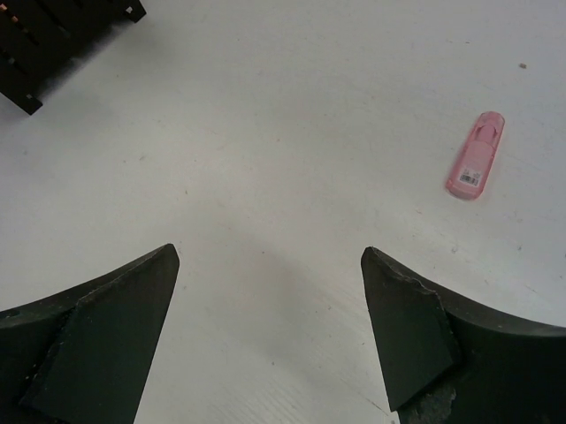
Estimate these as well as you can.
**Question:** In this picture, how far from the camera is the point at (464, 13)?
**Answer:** About 35 centimetres

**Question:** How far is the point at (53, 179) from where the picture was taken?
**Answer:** About 36 centimetres

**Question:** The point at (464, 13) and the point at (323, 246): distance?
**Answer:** About 29 centimetres

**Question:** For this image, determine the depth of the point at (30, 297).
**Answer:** About 31 centimetres

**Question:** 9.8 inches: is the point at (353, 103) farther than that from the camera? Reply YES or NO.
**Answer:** YES

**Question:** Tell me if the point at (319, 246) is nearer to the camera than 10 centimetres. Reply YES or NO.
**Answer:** NO

